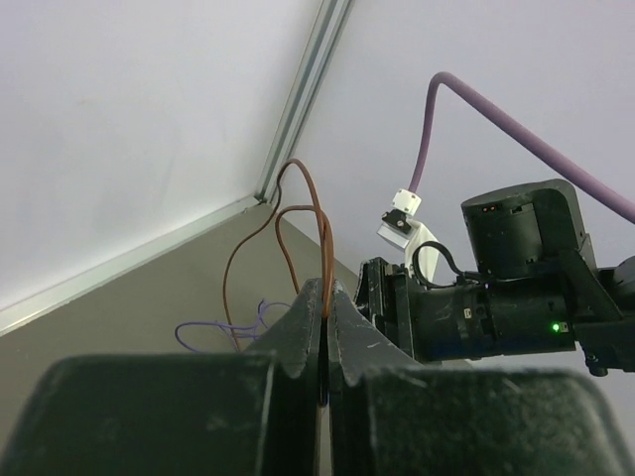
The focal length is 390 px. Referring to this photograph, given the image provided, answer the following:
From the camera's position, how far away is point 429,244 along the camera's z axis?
32.4cm

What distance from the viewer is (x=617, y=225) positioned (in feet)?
1.492

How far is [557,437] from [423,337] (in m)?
0.273

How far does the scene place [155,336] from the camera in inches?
16.45

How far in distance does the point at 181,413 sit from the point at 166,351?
1.391 feet

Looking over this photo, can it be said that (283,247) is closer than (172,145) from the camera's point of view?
No

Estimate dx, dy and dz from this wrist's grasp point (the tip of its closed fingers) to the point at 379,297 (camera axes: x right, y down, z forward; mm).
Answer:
(42, 25, 145)

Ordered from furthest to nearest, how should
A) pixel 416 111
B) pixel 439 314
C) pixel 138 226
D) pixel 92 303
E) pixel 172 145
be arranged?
pixel 416 111
pixel 138 226
pixel 172 145
pixel 92 303
pixel 439 314

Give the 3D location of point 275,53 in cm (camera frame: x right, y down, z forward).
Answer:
(-6.2, -24.2, 50.3)

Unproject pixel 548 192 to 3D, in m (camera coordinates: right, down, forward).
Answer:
(0.136, -0.028, 0.232)

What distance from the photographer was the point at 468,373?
33 millimetres

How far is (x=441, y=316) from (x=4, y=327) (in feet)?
1.313

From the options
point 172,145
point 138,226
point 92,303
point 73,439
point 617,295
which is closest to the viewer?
point 73,439

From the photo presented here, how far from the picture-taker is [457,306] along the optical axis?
27.8 centimetres

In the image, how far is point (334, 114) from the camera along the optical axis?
0.590 m

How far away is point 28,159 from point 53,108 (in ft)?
0.160

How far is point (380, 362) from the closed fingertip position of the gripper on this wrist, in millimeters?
116

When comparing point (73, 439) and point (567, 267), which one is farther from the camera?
point (567, 267)

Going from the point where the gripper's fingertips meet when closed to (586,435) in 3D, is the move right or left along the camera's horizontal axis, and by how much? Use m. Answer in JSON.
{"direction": "right", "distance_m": 0.019}

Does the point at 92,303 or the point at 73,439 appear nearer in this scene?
the point at 73,439

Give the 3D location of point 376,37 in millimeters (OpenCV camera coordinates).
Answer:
(72, -268, 513)

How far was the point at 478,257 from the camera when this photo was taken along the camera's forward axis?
10.42 inches

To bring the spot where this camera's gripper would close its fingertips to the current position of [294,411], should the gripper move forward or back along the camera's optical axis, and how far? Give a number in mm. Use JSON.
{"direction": "back", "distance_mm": 102}

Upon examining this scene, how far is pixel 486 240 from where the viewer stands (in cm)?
25.2

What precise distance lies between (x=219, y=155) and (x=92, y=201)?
0.613ft

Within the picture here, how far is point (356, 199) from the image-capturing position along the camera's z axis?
63.0 centimetres

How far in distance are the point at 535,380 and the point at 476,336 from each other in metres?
0.257
